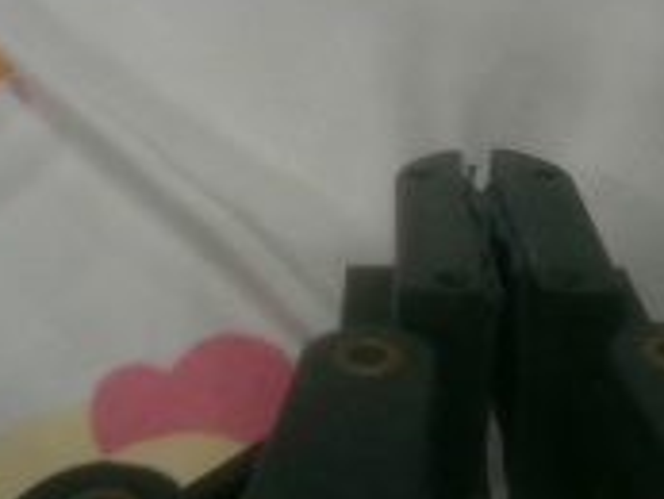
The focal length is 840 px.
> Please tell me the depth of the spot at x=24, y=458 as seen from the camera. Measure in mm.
Approx. 112 millimetres.
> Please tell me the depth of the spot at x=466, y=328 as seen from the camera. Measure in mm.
Approx. 76 millimetres.
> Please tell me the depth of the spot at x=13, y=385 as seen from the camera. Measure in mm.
Approx. 116 millimetres.
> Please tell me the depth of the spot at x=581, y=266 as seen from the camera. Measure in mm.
Approx. 77 millimetres.
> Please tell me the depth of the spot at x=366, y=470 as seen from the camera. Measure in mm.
Approx. 59 millimetres.
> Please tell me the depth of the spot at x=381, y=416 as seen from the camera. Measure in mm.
Approx. 65 millimetres.
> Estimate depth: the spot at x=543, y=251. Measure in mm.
Approx. 79 millimetres.
